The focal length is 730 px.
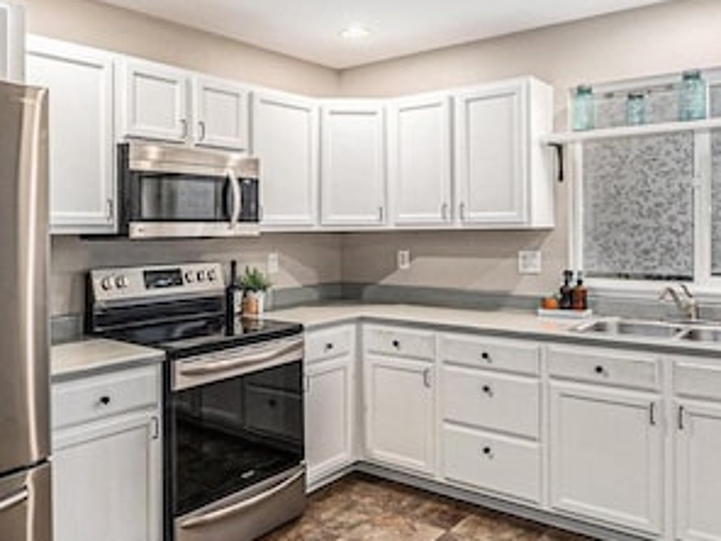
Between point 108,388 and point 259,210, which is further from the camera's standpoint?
point 259,210

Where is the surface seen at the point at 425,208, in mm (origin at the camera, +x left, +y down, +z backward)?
(-349, -350, -4048)

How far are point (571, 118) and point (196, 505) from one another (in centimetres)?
262

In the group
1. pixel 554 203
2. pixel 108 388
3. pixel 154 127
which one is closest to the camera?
pixel 108 388

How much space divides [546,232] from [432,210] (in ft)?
2.06

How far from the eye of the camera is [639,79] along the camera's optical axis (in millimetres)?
3667

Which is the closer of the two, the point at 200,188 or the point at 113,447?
the point at 113,447

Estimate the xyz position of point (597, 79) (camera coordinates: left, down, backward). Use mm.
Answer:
(-1211, -988, -3780)

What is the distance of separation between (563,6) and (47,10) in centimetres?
242

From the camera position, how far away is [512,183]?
3773 mm

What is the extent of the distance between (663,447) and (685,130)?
1.44 metres

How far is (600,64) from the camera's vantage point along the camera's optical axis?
3.77 metres

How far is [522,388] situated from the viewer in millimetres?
3357

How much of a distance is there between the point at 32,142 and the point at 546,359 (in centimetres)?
229

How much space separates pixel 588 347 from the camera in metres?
3.16

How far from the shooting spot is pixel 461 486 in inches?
142

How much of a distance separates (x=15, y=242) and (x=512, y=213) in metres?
2.51

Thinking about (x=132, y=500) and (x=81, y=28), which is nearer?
(x=132, y=500)

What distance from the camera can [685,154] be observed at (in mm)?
3636

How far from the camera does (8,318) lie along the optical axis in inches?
77.2

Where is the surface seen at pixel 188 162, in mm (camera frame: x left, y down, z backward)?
(781, -493, -3233)

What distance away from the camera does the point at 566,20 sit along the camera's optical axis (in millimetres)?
3825

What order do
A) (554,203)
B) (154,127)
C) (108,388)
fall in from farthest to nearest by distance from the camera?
1. (554,203)
2. (154,127)
3. (108,388)
